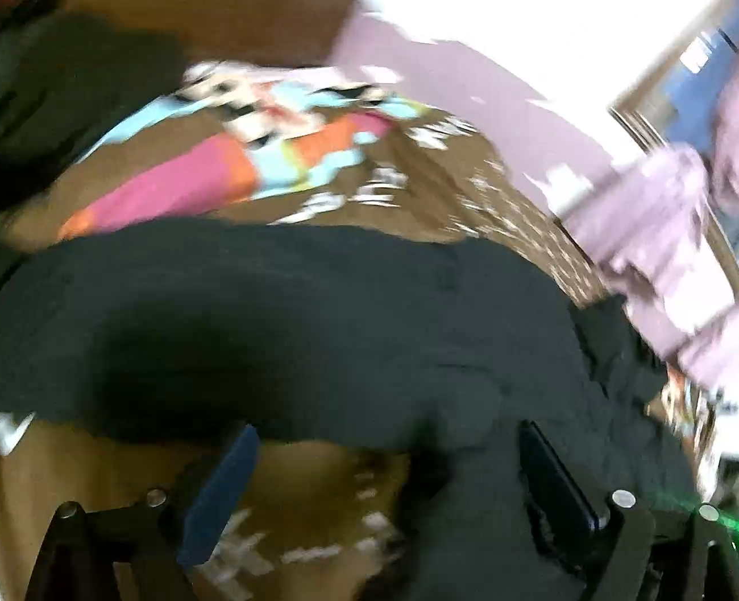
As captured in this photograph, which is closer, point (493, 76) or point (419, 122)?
point (419, 122)

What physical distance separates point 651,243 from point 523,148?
1.729 ft

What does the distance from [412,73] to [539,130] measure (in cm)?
47.0

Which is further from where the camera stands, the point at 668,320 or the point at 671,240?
the point at 668,320

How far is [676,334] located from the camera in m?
0.982

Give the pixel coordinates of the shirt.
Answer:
(293, 310)

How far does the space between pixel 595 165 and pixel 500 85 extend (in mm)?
406

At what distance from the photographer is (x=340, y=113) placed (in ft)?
1.620

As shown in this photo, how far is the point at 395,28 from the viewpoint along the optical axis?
938 mm

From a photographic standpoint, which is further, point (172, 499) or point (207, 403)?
point (207, 403)

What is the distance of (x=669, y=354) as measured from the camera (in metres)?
1.023

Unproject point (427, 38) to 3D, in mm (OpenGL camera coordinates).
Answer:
(180, 896, -922)

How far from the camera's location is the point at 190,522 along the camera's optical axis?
61mm

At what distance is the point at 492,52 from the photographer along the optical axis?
868mm

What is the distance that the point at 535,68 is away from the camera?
0.839 m

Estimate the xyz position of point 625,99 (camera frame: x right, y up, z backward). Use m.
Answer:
(0.804, 0.675, -0.748)

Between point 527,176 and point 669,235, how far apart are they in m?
0.539

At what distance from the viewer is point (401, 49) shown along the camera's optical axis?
38.37 inches
